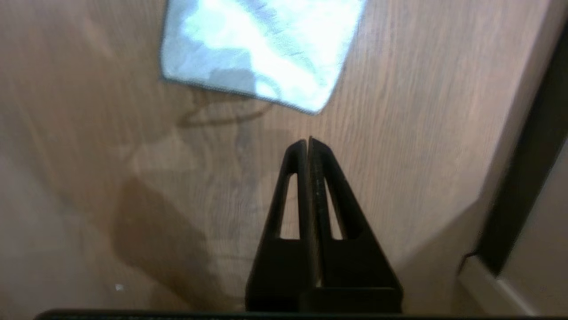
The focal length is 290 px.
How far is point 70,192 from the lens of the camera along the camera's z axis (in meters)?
0.348

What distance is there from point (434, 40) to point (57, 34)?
40.1cm

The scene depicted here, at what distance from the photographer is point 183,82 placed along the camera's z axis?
297mm

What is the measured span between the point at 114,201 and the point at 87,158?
6.4 cm

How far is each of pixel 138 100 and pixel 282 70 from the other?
0.525 feet

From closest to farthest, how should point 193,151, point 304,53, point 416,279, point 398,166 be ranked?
1. point 304,53
2. point 193,151
3. point 398,166
4. point 416,279

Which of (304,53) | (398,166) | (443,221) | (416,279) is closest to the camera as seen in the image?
(304,53)

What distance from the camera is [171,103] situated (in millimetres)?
319

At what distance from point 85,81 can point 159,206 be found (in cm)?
16.9

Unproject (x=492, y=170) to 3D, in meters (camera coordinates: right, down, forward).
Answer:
(0.312, 0.019, 0.419)

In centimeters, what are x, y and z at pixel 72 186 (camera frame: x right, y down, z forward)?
(-25.5, 3.5, 34.5)

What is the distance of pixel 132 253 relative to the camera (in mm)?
403

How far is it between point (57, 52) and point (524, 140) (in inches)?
22.55

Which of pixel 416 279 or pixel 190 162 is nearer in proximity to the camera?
pixel 190 162

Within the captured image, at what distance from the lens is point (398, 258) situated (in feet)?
1.587

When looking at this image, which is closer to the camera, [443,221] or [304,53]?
[304,53]

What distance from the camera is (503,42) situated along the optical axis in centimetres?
34.4

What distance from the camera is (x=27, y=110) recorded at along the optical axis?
11.80 inches

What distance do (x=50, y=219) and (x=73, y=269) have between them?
3.51 inches

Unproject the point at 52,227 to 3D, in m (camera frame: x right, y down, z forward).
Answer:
(-0.299, 0.091, 0.366)

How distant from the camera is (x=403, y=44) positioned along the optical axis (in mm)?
330

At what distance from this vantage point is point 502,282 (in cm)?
43.9

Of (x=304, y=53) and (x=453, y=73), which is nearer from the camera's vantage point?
(x=304, y=53)
